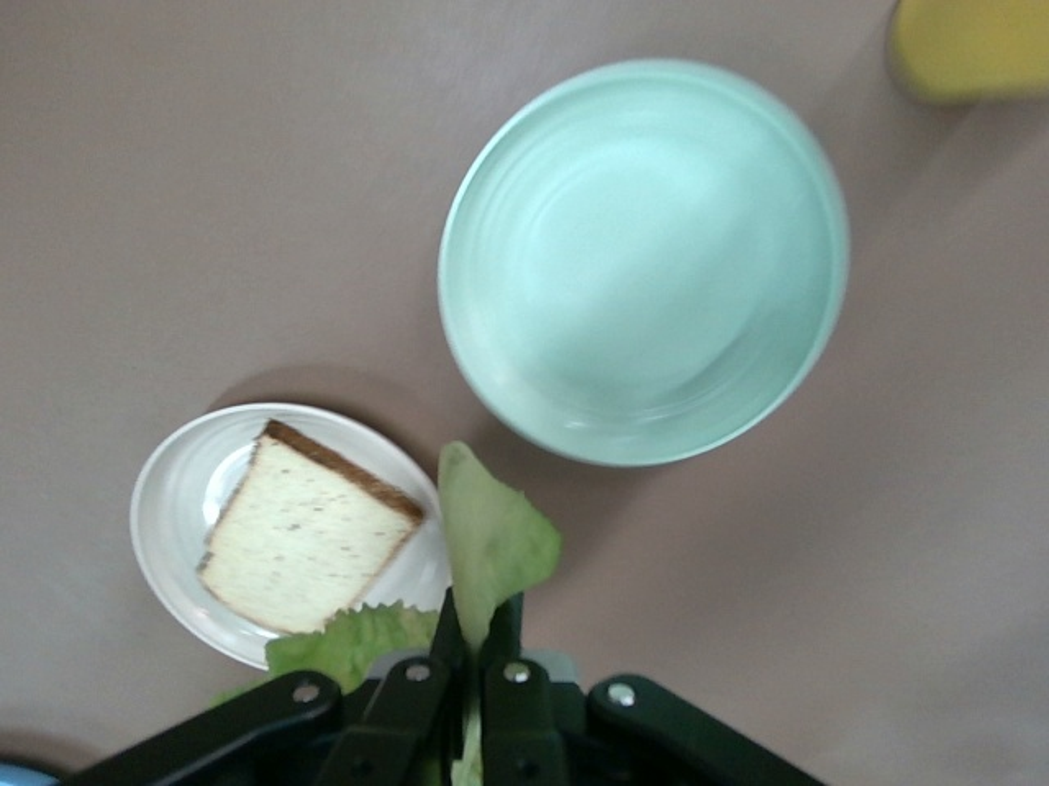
When the green lettuce leaf at pixel [504, 547] is moved over to the yellow bottle at pixel [956, 49], does it end up farther from the camera or closer to it?
1: closer 2: farther
2
The green lettuce leaf at pixel [504, 547]: which way does the yellow bottle at pixel [956, 49] have to move to get there, right or left?
1: right 2: left
2
Is the mint-green plate at pixel [646, 241] too wide for gripper fingers that max out at 0.5m?
1: No 2: Yes
1
For the mint-green plate at pixel [646, 241] to reach the green lettuce leaf at pixel [504, 547], which depth direction relative to the camera is needed: farther or closer?
1: closer 2: farther
1
Which way in the image, up or down, should the robot move the green lettuce leaf at pixel [504, 547] to put it at the mint-green plate at pixel [646, 241]?
1: up 2: down
1
Which way must the mint-green plate at pixel [646, 241] move to reach the yellow bottle at pixel [956, 49], left or right?
1: right 2: left
1
